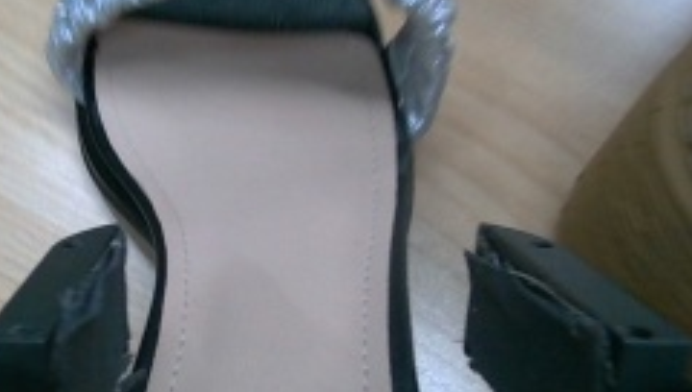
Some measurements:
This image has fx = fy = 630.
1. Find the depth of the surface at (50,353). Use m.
0.062
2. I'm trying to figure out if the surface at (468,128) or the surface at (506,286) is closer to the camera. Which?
surface at (506,286)
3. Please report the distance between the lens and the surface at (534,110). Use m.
0.185
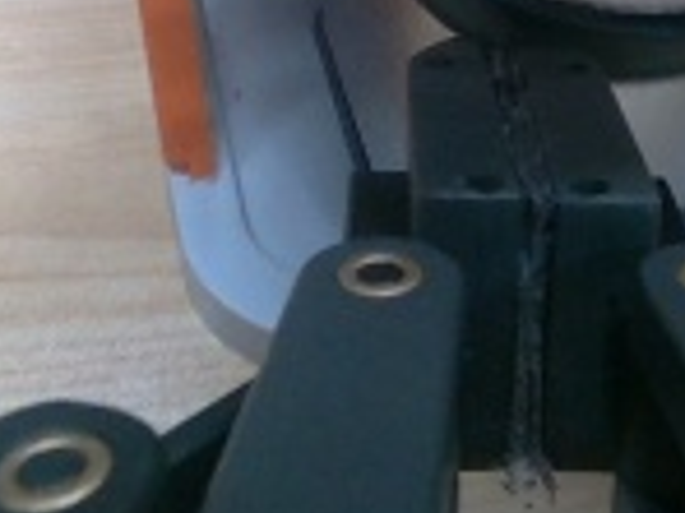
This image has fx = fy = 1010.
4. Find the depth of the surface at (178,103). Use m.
0.143
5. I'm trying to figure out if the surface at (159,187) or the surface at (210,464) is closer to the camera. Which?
surface at (210,464)
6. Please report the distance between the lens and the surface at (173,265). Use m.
0.155
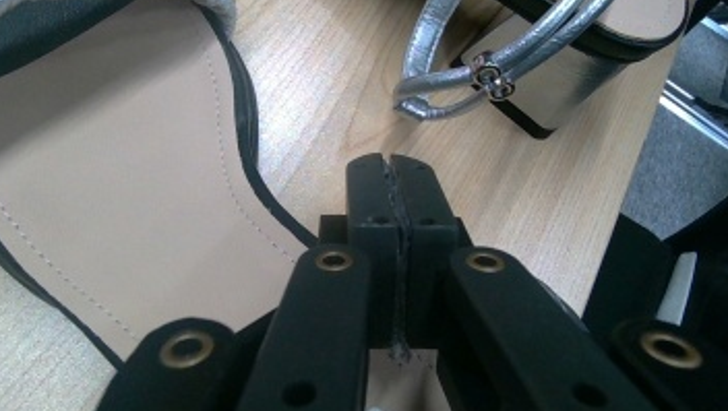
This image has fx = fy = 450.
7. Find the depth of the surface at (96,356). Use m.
0.114
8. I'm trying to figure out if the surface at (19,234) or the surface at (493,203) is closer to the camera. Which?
surface at (19,234)
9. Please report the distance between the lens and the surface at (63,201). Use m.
0.099
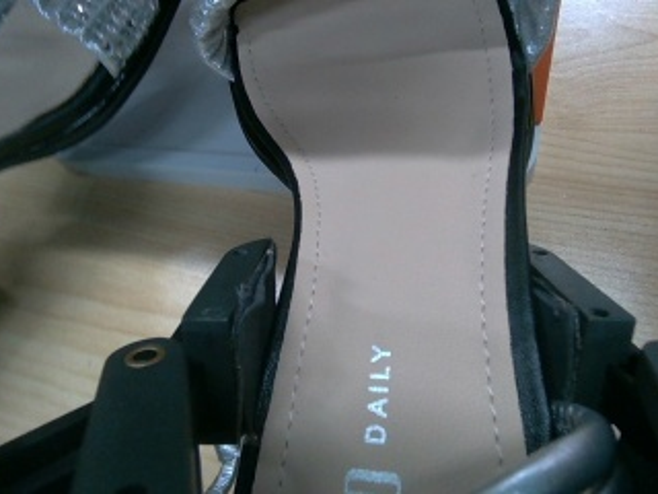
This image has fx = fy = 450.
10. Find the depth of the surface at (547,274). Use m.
0.083
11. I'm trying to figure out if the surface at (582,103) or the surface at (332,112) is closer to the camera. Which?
surface at (332,112)
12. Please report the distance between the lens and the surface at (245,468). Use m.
0.071
